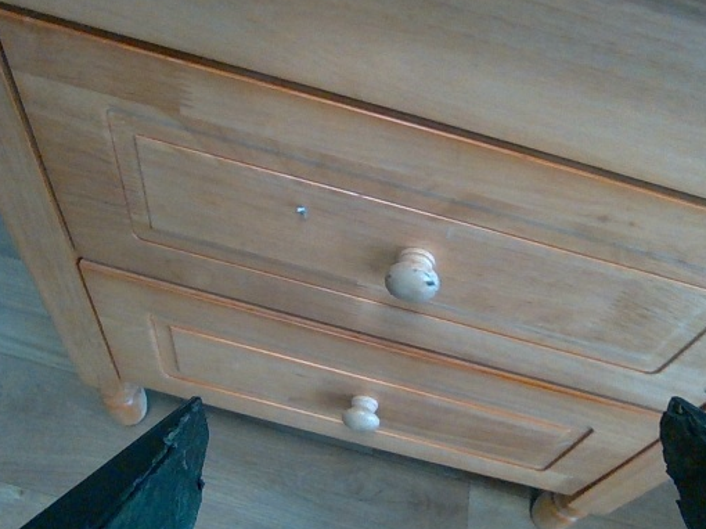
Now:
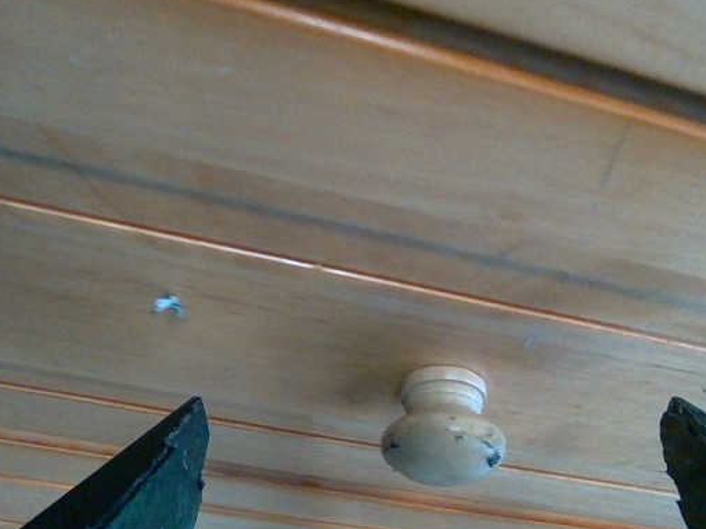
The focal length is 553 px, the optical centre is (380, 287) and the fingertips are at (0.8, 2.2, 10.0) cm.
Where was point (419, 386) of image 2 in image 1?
[403, 256]
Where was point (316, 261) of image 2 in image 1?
[360, 192]
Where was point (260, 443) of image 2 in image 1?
[330, 302]
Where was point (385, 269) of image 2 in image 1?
[386, 196]
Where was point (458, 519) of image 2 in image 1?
[439, 370]
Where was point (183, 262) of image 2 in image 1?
[309, 192]
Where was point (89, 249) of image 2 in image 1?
[274, 186]
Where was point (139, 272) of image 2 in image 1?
[291, 196]
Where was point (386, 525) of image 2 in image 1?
[398, 376]
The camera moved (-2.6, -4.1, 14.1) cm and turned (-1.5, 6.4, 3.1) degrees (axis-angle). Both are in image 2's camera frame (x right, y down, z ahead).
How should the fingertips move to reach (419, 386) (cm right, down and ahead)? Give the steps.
Same point in image 1: (403, 256)
Lens distortion: small
With the camera's turn undone = (403, 256) rotated by (1.5, -6.4, -3.1) degrees = (339, 242)
Parallax in y = 242 − 386 = -144 px
Pixels from centre = 242 − 287 = -45 px
Depth = (focal length × move down − pixels from centre × move ahead) ÷ parallax = (553 × (-4.1) − (-45) × 14.1) ÷ (-144) = (-2267.3 − (-634.5)) ÷ (-144) = -1632.8 ÷ (-144) = 11.3 cm
Right of the camera = (x − centre x) × depth ÷ focal length = (419 − 380) × 11.3 ÷ 553 = 0.8 cm
Down from the camera = (y − centre y) × depth ÷ focal length = (386 − 287) × 11.3 ÷ 553 = 2.0 cm
From the fingertips = (right, down, depth) − fingertips = (0.8, 2.0, 11.3) − (0.8, 2.2, 10.0) = (0.0, -0.2, 1.3) cm
Between the fingers? maybe
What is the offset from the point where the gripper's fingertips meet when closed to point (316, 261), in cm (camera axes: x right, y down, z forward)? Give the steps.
Same point in image 1: (360, 192)
Lens distortion: small
With the camera's turn undone = (360, 192) rotated by (1.5, -6.4, -3.1) degrees = (292, 179)
Parallax in y = 179 − 261 = -82 px
Pixels from centre = 179 − 287 = -108 px
Depth = (focal length × move down − pixels from centre × move ahead) ÷ parallax = (553 × (-4.1) − (-108) × 14.1) ÷ (-82) = (-2267.3 − (-1522.8)) ÷ (-82) = -744.5 ÷ (-82) = 9.1 cm
Right of the camera = (x − centre x) × depth ÷ focal length = (316 − 380) × 9.1 ÷ 553 = -1.1 cm
Down from the camera = (y − centre y) × depth ÷ focal length = (261 − 287) × 9.1 ÷ 553 = -0.4 cm
From the fingertips = (right, down, depth) − fingertips = (-1.1, -0.4, 9.1) − (0.8, 2.2, 10.0) = (-1.9, -2.6, -0.9) cm
Between the fingers? no
